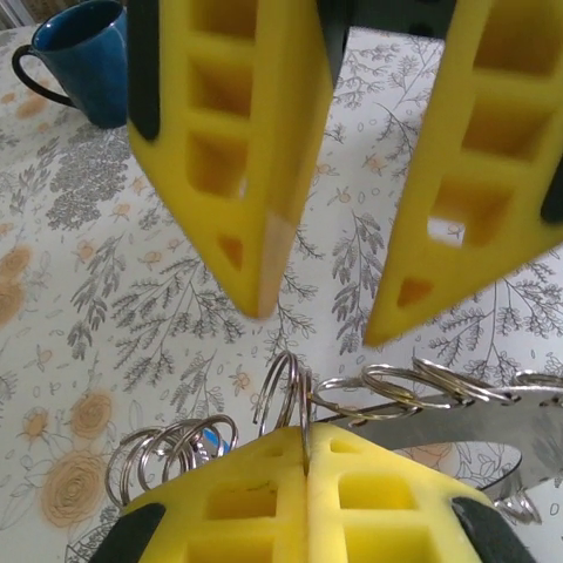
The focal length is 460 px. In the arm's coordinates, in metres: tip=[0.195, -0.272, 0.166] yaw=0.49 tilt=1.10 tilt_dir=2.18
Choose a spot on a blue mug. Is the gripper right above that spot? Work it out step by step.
Blue mug: at (99, 87)
Spot straight below the gripper: (383, 541)
Gap right in the picture ~ -0.210 m
Gap up in the picture ~ 0.363 m
Picture right, in the arm's axes = (cos(yaw), sin(yaw)) = (cos(0.49), sin(0.49)) = (0.882, 0.471)
Picture up, in the arm's axes = (-sin(yaw), cos(yaw)) = (-0.471, 0.882)
Move = gap right * picture right + gap up * picture up = -0.210 * (0.882, 0.471) + 0.363 * (-0.471, 0.882) = (-0.356, 0.221) m
Target = tip + move = (0.195, -0.272) + (-0.356, 0.221) = (-0.161, -0.051) m
Length of the move = sqrt((-0.356)**2 + 0.221**2) = 0.419 m
Lined up (within 0.02 m)? 0.419 >= 0.02, so no
